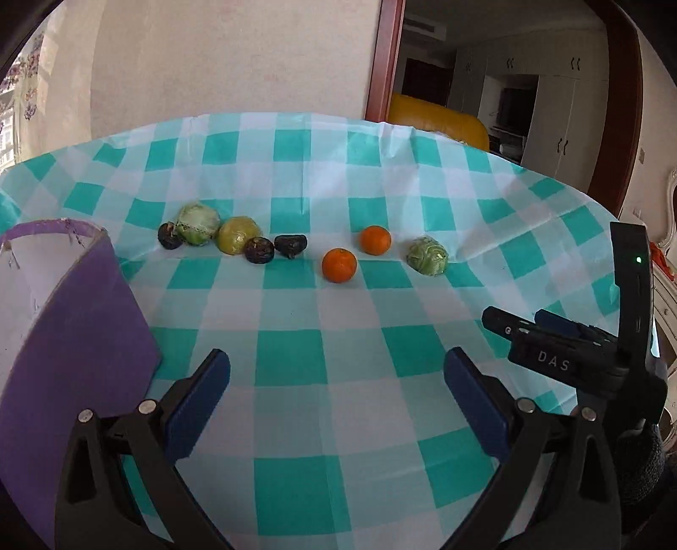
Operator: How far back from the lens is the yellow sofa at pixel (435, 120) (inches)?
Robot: 45.0 inches
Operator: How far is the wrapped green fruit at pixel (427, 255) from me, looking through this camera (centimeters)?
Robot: 31.5 centimeters
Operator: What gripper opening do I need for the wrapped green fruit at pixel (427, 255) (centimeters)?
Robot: 5.6 centimeters
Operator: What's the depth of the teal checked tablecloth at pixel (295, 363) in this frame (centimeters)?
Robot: 20.0 centimeters
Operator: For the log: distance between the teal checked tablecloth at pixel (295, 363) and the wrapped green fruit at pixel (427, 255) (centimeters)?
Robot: 21.0 centimeters
